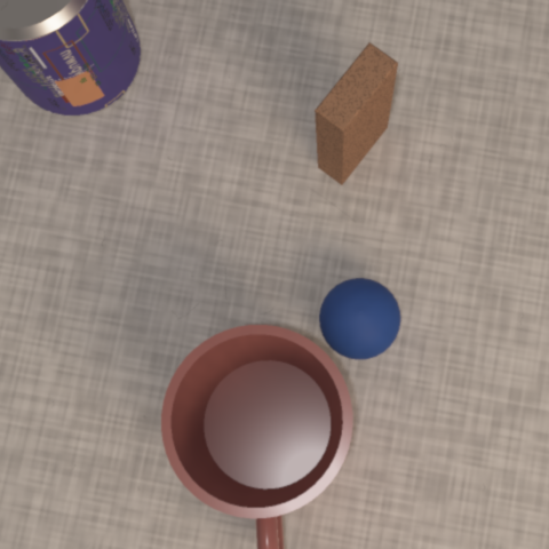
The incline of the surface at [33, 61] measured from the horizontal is 90 degrees.
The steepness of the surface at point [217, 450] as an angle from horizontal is 1 degree.
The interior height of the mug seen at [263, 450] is 7.0 centimeters.
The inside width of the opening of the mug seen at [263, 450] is 7.9 centimeters.
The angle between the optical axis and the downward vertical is 11 degrees.
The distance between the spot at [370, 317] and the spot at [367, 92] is 11.2 centimeters.
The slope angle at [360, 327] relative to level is 20 degrees.
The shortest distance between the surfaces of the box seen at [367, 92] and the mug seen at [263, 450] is 9.4 centimeters.
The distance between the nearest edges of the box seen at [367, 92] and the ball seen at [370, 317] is 5.7 centimeters.
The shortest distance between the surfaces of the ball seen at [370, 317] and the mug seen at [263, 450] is 1.0 centimeters.
